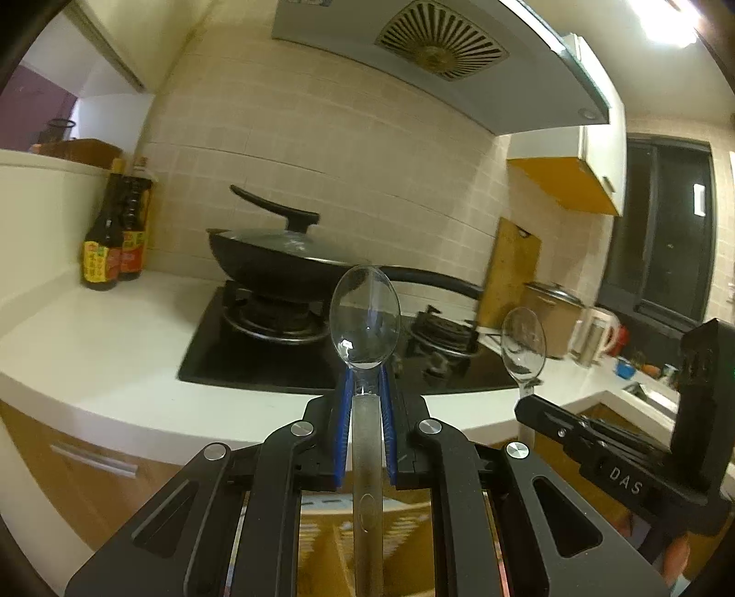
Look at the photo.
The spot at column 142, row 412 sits 20.0 centimetres from the camera.
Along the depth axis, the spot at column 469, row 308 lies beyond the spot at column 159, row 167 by 53.5 centimetres.
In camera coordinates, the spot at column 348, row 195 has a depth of 78.4 centimetres.
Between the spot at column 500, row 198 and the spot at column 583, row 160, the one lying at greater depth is the spot at column 500, row 198.
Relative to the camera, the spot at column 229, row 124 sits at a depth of 59.0 centimetres.
